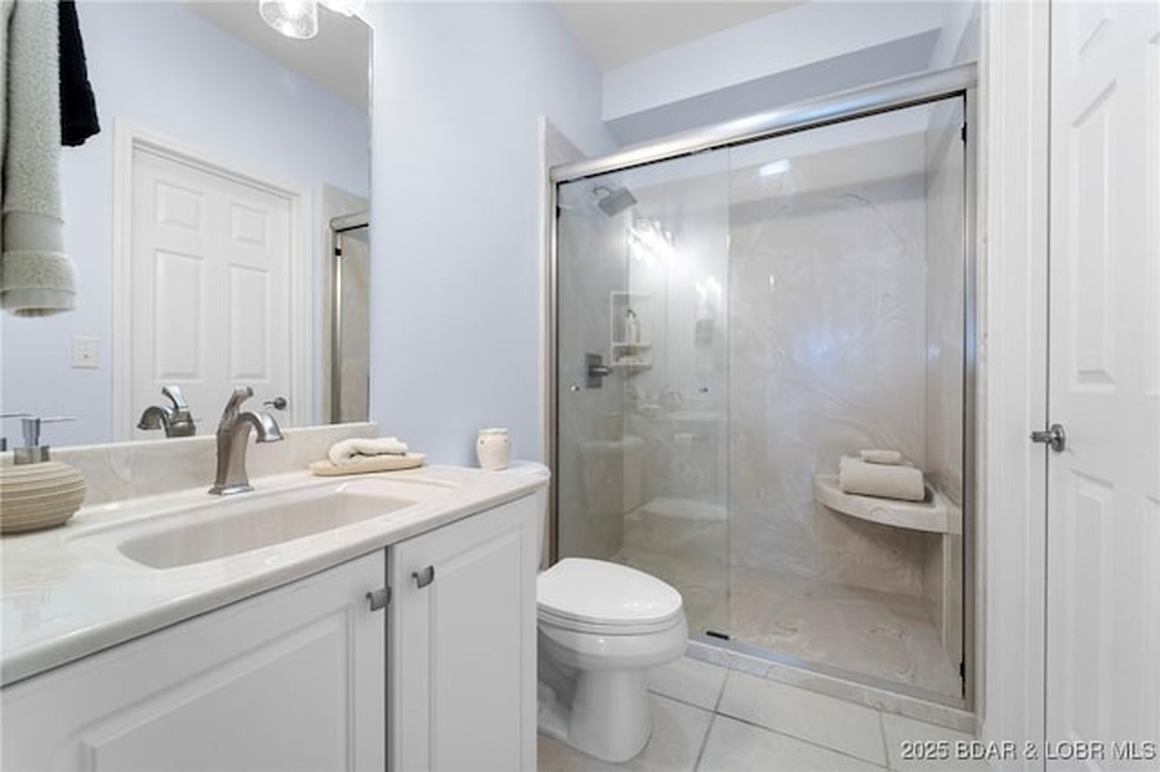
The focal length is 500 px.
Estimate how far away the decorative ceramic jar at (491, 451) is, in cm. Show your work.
Endpoints: (493, 427), (493, 470)
Physical size: about 13.3 cm
Apparent size = 470 - 427 = 43 px
Depth = focal length * physical size / apparent size = 500 * 13.3 / 43 = 154.7 cm
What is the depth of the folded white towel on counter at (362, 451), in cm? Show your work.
Endpoints: (327, 455), (406, 444)
Physical size: about 18.5 cm
Apparent size = sqrt((406 - 327)^2 + (455 - 444)^2) = 80 px
Depth = focal length * physical size / apparent size = 500 * 18.5 / 80 = 115.6 cm
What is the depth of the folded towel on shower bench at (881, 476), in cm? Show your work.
Endpoints: (837, 473), (926, 486)
Physical size: about 37.2 cm
Apparent size = sqrt((926 - 837)^2 + (486 - 473)^2) = 90 px
Depth = focal length * physical size / apparent size = 500 * 37.2 / 90 = 206.7 cm
